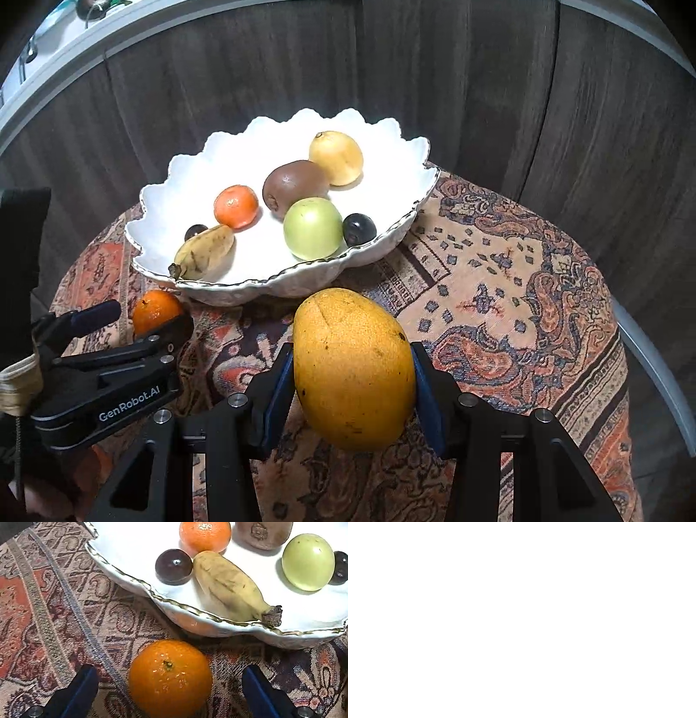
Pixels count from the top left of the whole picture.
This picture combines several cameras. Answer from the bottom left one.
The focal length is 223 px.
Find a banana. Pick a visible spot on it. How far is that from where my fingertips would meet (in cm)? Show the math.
Where the fingertips would meet: pixel (169, 665), depth ≈ 13.1 cm
Banana: pixel (225, 586), depth ≈ 11.4 cm
Forward = object depth - fingertip depth = 11.4 - 13.1 = -1.7 cm
Right of the fingertips ≈ 3.0 cm
Down from the fingertips ≈ -4.6 cm
Total distance = √(forward² + right² + down²) = √((-1.7)² + 3.0² + (-4.6)²) = 5.7 cm
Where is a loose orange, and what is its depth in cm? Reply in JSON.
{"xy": [170, 679], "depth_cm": 10.7}
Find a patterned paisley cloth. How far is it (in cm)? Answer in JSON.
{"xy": [28, 597], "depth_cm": 18.4}
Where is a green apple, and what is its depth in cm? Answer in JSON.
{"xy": [307, 560], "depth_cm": 14.4}
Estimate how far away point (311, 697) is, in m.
0.124
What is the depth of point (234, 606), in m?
0.109
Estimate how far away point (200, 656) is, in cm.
11.9
